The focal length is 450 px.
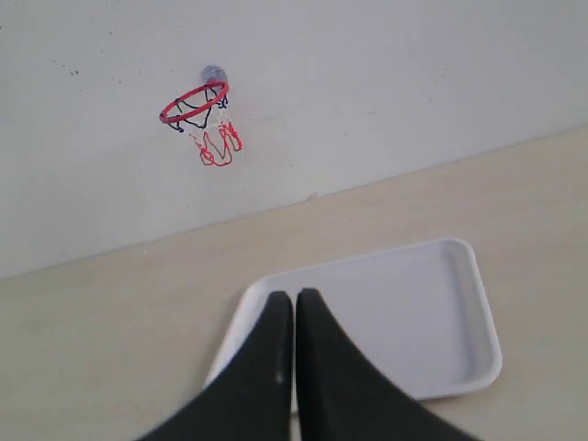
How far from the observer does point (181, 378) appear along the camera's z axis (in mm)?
473

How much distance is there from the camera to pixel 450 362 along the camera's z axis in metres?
0.36

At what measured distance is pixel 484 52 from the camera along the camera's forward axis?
0.60m

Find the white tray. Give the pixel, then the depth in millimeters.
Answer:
[440,275], 460 millimeters

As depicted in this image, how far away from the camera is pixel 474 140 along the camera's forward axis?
663 mm

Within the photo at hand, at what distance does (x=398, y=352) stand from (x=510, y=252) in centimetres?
16.0

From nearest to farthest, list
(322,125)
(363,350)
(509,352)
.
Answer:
(509,352) < (363,350) < (322,125)

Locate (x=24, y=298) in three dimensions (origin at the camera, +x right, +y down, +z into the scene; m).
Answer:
(-0.499, 0.179, 0.851)

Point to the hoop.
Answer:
[195,102]

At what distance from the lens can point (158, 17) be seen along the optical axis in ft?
2.10

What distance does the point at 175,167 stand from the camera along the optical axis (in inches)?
29.95

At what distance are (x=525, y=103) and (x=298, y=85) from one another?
316mm

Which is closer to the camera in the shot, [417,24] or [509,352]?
[509,352]

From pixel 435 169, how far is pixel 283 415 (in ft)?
2.15

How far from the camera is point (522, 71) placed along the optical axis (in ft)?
2.00

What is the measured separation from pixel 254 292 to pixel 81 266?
49.2cm

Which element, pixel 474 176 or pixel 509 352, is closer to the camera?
pixel 509 352

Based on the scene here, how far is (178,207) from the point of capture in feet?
2.63

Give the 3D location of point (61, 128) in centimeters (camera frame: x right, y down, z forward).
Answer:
(-38.5, -12.3, 76.0)
